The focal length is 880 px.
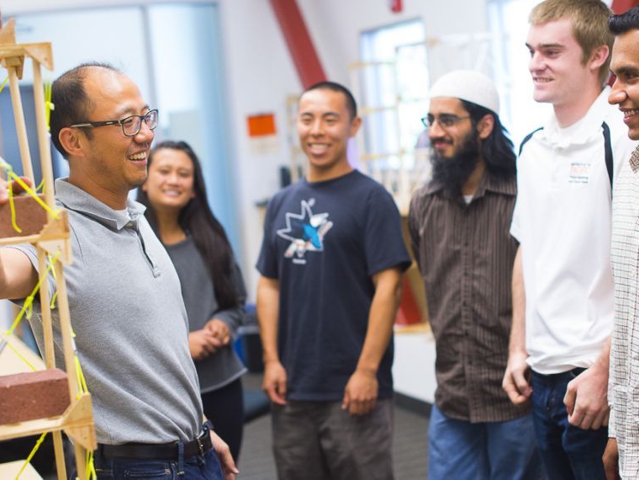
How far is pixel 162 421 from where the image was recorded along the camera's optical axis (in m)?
1.84

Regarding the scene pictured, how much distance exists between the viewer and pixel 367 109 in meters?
5.54

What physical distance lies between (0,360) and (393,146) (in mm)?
3660

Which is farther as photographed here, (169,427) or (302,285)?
(302,285)

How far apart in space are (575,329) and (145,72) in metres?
5.57

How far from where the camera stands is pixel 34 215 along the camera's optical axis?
140 centimetres

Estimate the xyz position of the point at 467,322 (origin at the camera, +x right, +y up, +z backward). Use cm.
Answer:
(46, -25, -274)

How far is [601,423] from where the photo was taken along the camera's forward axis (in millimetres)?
2171

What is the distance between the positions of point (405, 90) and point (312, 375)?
3.47 m

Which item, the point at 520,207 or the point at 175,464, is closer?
the point at 175,464

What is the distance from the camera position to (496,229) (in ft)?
8.90

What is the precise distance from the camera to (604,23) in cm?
236

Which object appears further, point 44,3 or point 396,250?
point 44,3

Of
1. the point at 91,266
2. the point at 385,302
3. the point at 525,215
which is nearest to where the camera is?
the point at 91,266

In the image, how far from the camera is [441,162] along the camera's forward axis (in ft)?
9.38

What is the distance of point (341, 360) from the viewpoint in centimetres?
297

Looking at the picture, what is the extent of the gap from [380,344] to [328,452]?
41 cm

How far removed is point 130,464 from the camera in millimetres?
1807

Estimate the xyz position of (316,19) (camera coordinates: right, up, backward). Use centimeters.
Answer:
(-2, 172, -691)

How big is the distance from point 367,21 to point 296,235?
11.8 ft

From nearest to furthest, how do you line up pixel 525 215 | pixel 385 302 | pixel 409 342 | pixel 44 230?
pixel 44 230, pixel 525 215, pixel 385 302, pixel 409 342

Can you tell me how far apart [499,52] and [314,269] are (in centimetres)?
266

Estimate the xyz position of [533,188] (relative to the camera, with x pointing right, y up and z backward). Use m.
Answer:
(0.58, 0.14, -2.41)
